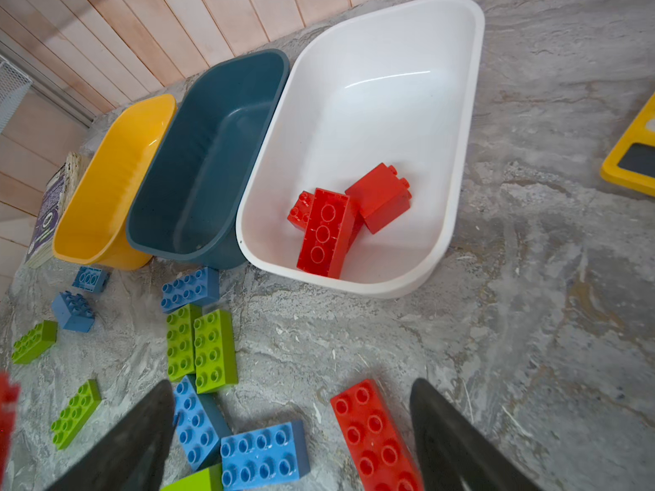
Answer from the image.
- Measuring how far the smaller red lego @ (378, 450) is from the blue brick @ (264, 455), with the tape's end hooked on the blue brick @ (264, 455), which way does the tape run across the photo: right or left?
[a] right
[b] left
- [a]
- Camera's-eye view: which sideways move, left or right, would risk hitting the smaller red lego @ (378, 450)?
[a] left
[b] right
- [b]
